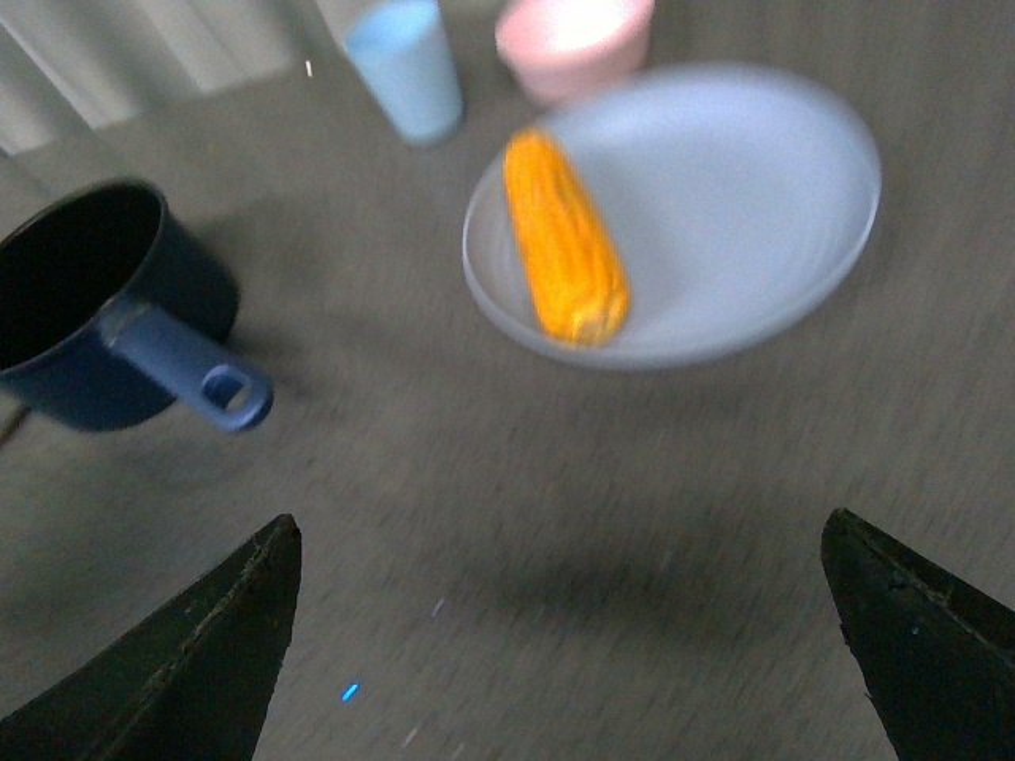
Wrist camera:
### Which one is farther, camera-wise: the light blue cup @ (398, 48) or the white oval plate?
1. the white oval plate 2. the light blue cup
2.

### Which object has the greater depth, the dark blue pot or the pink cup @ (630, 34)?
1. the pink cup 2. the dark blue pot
1.

